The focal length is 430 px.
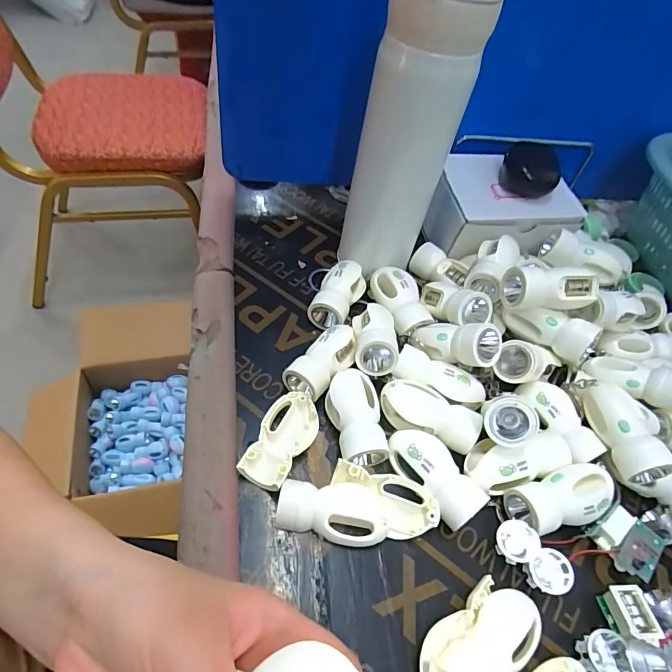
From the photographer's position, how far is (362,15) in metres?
0.277

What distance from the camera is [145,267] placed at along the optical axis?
1418 millimetres

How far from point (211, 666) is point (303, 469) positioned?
0.139 meters

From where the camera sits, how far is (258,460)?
0.262 metres

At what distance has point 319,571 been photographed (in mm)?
235

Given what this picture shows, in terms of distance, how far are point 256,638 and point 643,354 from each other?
1.141 feet

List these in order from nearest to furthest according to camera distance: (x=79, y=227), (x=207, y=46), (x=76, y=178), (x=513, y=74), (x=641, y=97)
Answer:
(x=513, y=74)
(x=641, y=97)
(x=76, y=178)
(x=79, y=227)
(x=207, y=46)

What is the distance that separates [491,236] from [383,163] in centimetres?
11.4

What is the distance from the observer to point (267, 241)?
1.317 feet

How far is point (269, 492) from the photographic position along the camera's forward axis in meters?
0.256

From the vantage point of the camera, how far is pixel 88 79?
41.44 inches

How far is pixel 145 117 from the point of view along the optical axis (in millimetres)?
1046

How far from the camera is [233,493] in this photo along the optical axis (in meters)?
0.249

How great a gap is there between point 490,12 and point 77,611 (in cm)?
34.6

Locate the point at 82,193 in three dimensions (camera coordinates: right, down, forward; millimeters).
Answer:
(-578, -322, 974)

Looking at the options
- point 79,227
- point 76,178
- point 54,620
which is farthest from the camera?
point 79,227

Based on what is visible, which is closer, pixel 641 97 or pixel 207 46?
pixel 641 97

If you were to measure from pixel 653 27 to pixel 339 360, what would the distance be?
0.393m

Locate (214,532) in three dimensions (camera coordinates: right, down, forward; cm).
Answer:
(-6.9, 11.1, 23.3)

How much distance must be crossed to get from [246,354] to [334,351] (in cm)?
6.9

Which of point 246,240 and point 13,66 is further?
point 13,66

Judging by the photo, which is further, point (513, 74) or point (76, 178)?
point (76, 178)

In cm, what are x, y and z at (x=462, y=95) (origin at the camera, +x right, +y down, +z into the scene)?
(7.9, -15.0, 28.1)
